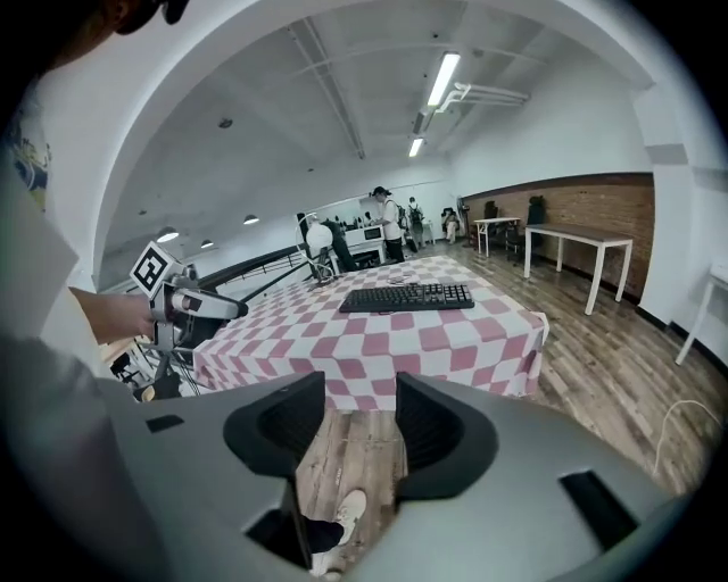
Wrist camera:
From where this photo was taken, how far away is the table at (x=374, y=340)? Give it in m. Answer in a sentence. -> The estimated depth of the table at (x=374, y=340) from the camera is 0.437m.
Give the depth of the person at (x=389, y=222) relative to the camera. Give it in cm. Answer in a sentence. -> The camera sees the person at (x=389, y=222) at a depth of 275.8cm.
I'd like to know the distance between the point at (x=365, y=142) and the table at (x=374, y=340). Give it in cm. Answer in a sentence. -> Measured point to point, the point at (x=365, y=142) and the table at (x=374, y=340) are 601.3cm apart.
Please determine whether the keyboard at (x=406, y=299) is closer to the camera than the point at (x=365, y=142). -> yes
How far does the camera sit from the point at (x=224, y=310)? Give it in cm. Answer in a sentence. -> From where the picture was taken, the point at (x=224, y=310) is about 24.8cm away.
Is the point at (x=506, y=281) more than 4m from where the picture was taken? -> no
